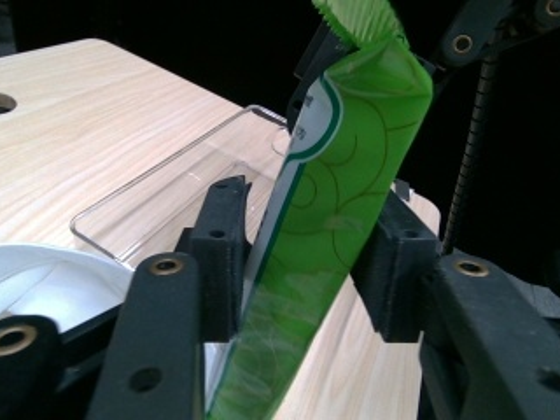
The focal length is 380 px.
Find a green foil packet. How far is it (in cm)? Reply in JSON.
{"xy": [368, 100], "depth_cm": 7.5}
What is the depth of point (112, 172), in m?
0.39
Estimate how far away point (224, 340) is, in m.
0.09
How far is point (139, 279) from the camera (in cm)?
7.2
